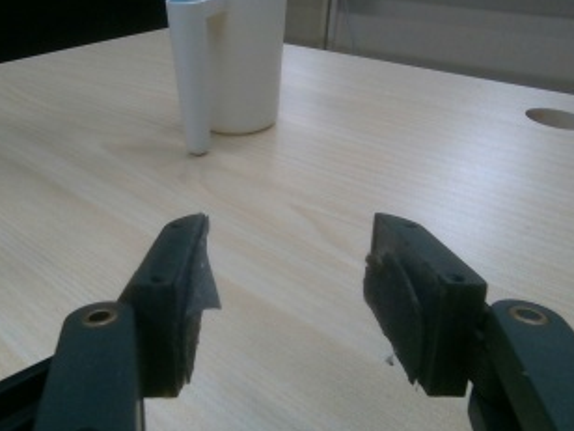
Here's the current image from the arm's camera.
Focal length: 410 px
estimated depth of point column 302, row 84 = 42 centimetres.
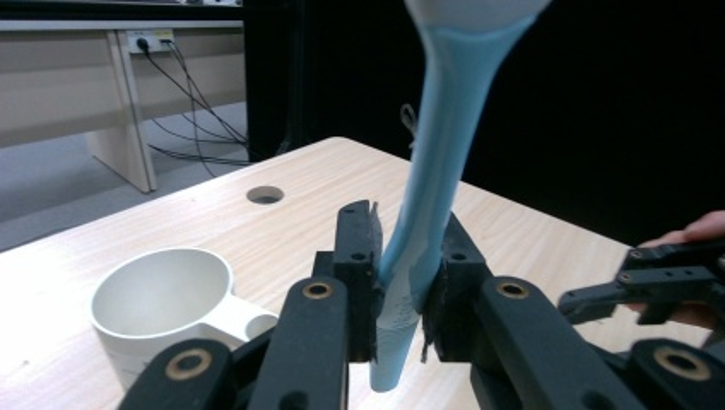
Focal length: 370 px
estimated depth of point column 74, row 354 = 28 centimetres.
